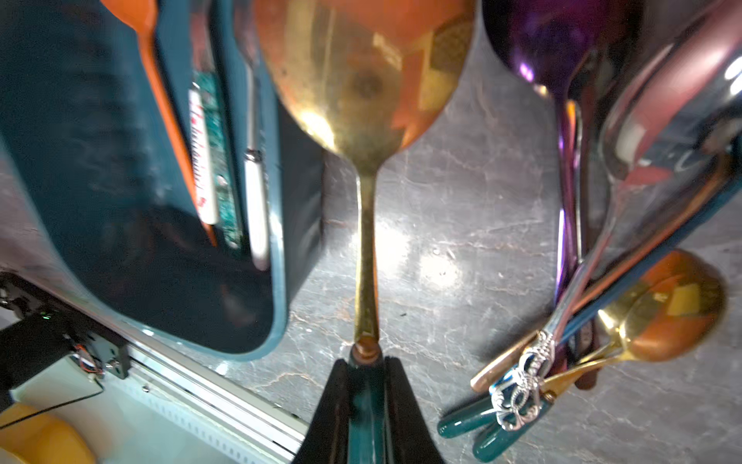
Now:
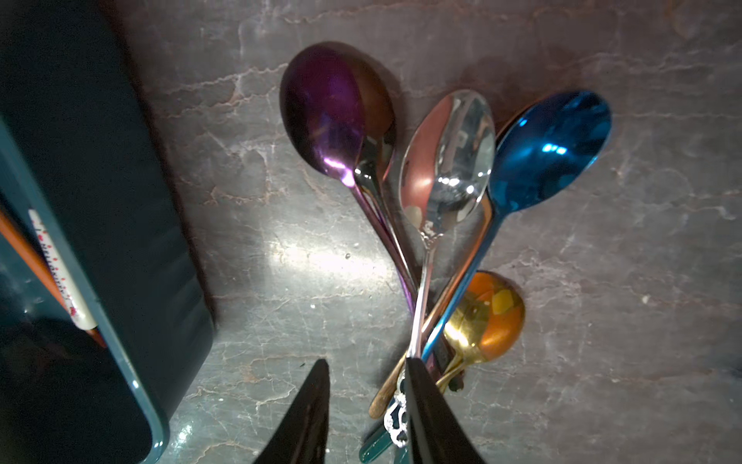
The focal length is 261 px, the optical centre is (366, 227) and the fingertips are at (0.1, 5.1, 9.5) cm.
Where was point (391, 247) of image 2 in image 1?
[568, 194]
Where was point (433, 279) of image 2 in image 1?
[606, 246]
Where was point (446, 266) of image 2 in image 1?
[625, 233]
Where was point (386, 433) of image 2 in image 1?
[490, 411]
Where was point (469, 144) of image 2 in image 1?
out of view
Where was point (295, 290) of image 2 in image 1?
[421, 230]
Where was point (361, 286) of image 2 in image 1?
[502, 239]
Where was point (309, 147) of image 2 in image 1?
[513, 45]
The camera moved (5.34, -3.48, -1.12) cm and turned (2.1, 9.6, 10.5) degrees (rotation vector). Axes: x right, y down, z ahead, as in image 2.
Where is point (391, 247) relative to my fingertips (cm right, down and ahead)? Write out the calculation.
Match in image 1: (568, 194)
Lens distortion: small
With the camera's turn undone = (568, 194) rotated by (-2.1, -9.6, -10.5) degrees = (498, 178)
Disparity in x = 498 - 391 = 107 px
Pixels from centre = 498 - 366 = 132 px
Depth = (focal length · move right - pixels from centre · move ahead) / disparity = (261 · 5.34 - 132 · (-1.12)) / 107 = (1393.74 - (-147.84)) / 107 = 1541.58 / 107 = 14.4 cm
Right of the camera = (x - centre x) · depth / focal length = (391 - 366) · 14.4 / 261 = 1.4 cm
Down from the camera = (y - centre y) · depth / focal length = (247 - 227) · 14.4 / 261 = 1.1 cm
From the fingertips = (right, down, depth) - fingertips = (1.4, 1.1, 14.4) - (0.1, 5.1, 9.5) = (1.3, -4.0, 4.9) cm
Between the fingers? no
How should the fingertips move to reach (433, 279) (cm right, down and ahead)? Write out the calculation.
Match in image 1: (606, 246)
Lens distortion: small
With the camera's turn undone = (606, 246) rotated by (-2.1, -9.6, -10.5) degrees = (536, 218)
Disparity in x = 536 - 433 = 103 px
Pixels from centre = 536 - 366 = 170 px
Depth = (focal length · move right - pixels from centre · move ahead) / disparity = (261 · 5.34 - 170 · (-1.12)) / 103 = (1393.74 - (-190.4)) / 103 = 1584.14 / 103 = 15.4 cm
Right of the camera ≈ 3.9 cm
Down from the camera ≈ 2.9 cm
From the fingertips = (right, down, depth) - fingertips = (3.9, 2.9, 15.4) - (0.1, 5.1, 9.5) = (3.8, -2.2, 5.9) cm
Between the fingers? no
